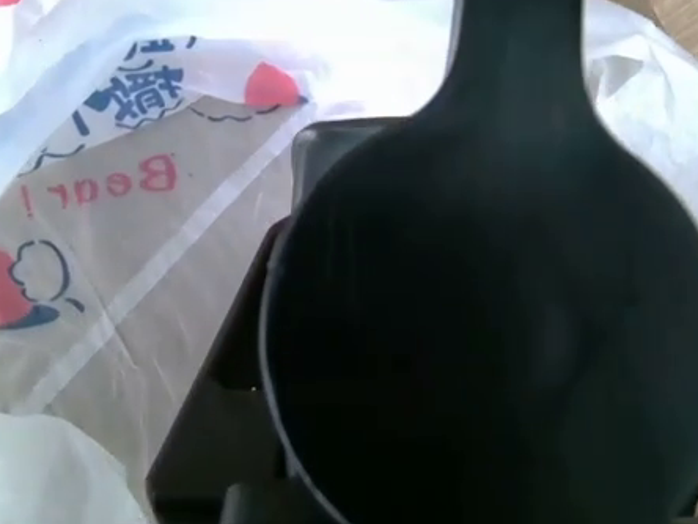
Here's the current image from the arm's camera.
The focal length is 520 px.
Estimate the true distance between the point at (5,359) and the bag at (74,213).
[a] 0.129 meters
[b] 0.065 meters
[b] 0.065 meters
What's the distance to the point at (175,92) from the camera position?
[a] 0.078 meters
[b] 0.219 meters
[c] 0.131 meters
[b] 0.219 meters
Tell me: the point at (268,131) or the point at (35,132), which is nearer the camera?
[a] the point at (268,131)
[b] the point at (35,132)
[b] the point at (35,132)
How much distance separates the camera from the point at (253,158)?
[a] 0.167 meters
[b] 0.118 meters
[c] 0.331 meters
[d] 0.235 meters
[d] 0.235 meters
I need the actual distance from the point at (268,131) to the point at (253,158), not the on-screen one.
0.014 meters.
